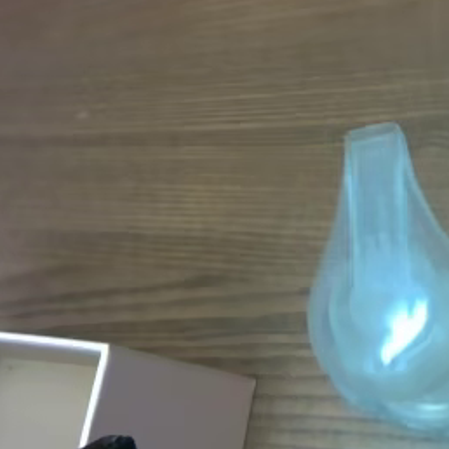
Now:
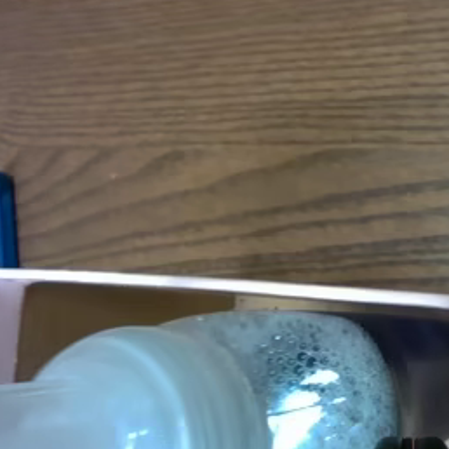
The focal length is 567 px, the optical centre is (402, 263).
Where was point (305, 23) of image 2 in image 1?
[77, 181]
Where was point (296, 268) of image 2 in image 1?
hidden
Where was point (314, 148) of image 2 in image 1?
[65, 262]
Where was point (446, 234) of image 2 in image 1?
[128, 321]
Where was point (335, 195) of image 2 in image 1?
[71, 293]
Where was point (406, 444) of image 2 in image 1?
on the gripper
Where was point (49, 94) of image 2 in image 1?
out of view
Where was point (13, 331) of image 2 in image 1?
out of view
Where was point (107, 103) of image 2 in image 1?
out of view
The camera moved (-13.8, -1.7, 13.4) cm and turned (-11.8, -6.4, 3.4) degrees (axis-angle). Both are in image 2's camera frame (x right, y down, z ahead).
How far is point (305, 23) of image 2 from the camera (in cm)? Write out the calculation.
Same point in image 1: (77, 181)
Lens distortion: small
Corrected for the turn = (77, 181) rotated by (11.8, 6.4, -3.4) degrees = (136, 83)
Parallax in x = 136 − 305 = -169 px
Pixels from centre = 136 − 402 = -266 px
Depth = (focal length × move right − pixels from centre × move ahead) / parallax = (567 × (-13.8) − (-266) × 13.4) / (-169) = (-7824.6 − (-3564.4)) / (-169) = -4260.2 / (-169) = 25.2 cm
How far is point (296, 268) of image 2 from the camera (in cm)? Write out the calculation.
Same point in image 1: hidden, so can't triangulate
Estimated depth ≈ 23.3 cm
